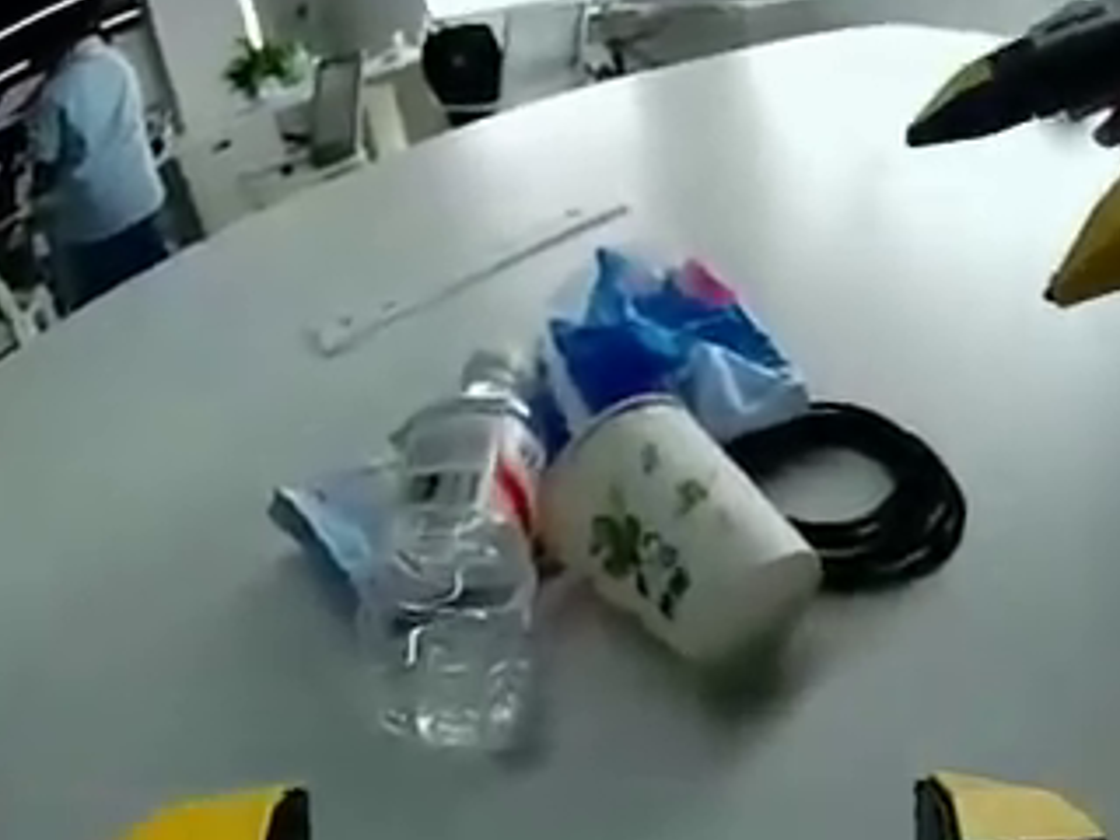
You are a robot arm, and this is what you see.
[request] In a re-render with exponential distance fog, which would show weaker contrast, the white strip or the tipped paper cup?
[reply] the white strip
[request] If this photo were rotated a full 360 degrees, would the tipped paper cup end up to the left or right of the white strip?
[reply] right
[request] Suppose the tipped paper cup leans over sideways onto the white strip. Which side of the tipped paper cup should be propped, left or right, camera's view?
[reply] left
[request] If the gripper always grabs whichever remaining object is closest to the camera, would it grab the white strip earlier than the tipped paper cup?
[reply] no
